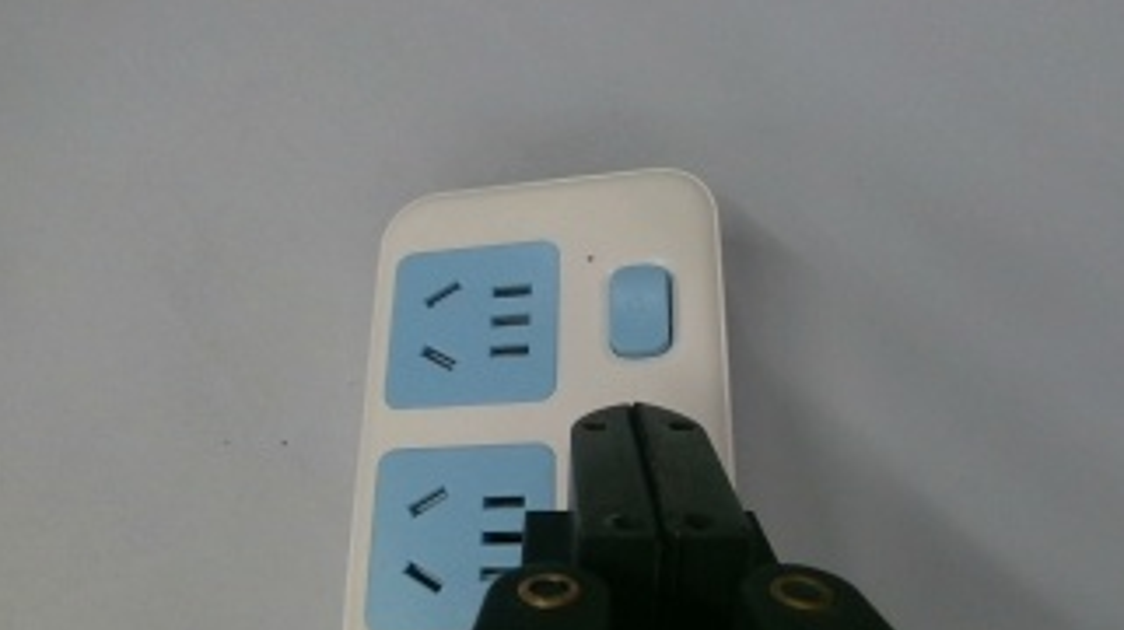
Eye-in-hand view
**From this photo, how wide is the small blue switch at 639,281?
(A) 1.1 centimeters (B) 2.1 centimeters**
A

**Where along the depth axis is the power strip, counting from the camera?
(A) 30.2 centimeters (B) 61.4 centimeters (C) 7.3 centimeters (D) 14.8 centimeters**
D

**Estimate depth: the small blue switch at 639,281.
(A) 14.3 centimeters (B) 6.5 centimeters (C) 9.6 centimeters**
A

